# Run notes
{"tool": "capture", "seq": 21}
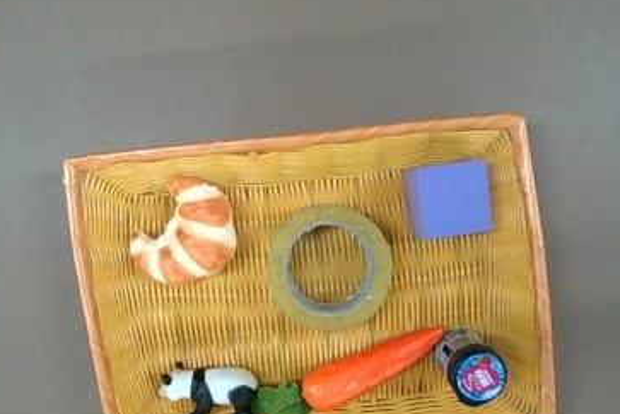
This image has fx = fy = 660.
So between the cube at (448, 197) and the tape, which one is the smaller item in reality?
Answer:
The cube.
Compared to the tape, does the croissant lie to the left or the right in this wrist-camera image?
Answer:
Left.
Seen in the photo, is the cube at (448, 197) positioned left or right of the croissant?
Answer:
Right.
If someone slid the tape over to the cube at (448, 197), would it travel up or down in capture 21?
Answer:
Up.
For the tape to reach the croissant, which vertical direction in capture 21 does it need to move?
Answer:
Up.
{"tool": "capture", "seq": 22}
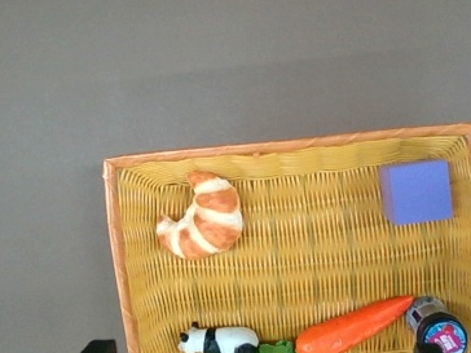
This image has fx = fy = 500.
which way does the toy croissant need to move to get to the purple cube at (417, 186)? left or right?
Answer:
Right.
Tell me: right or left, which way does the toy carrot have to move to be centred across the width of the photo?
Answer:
Left.
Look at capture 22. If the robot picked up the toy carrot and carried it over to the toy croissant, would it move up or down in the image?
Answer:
Up.
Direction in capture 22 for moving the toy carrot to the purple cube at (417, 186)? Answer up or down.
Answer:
Up.
